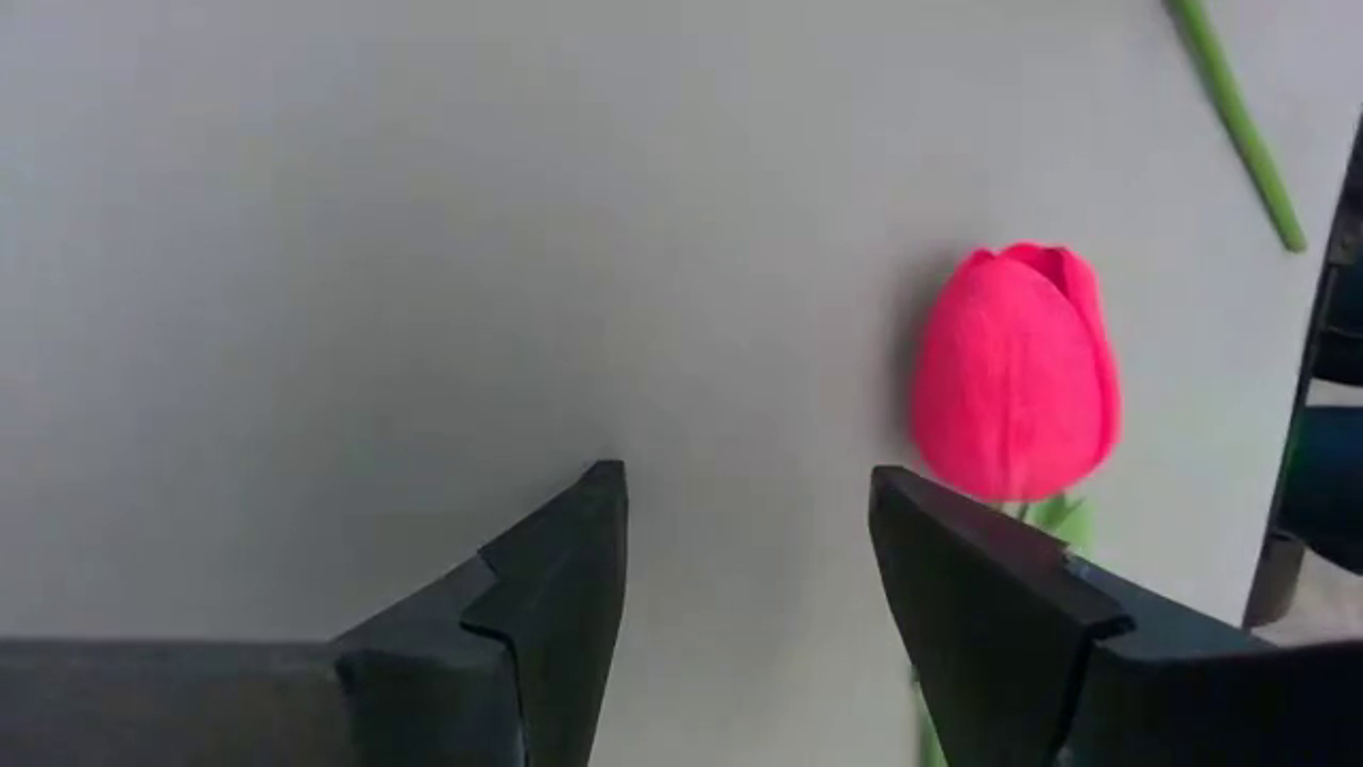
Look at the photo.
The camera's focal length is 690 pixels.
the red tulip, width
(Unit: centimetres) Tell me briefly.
Measured across, the red tulip comes to 2.9 cm.
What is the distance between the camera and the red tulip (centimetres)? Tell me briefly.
From the viewpoint of this photo, the red tulip is 10.5 cm away.
